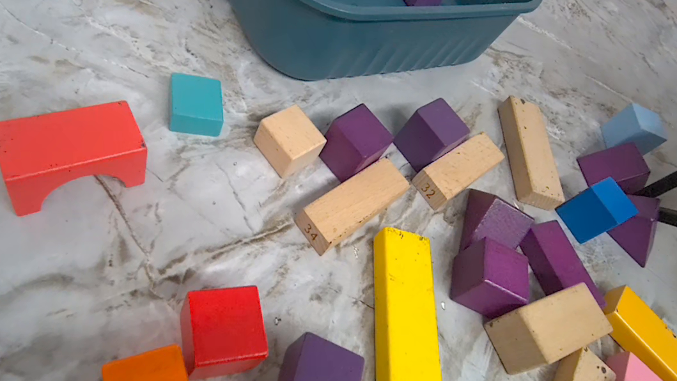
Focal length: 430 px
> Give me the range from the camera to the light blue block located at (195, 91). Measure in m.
0.237
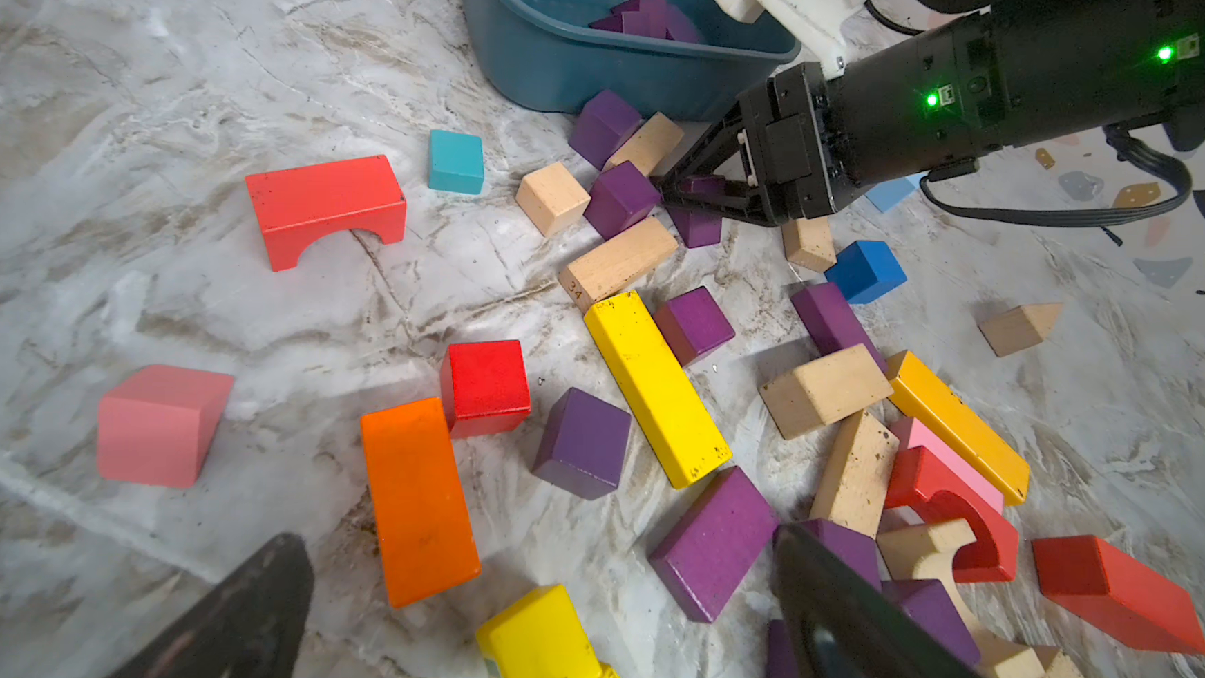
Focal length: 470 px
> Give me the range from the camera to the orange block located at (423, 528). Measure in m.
0.152
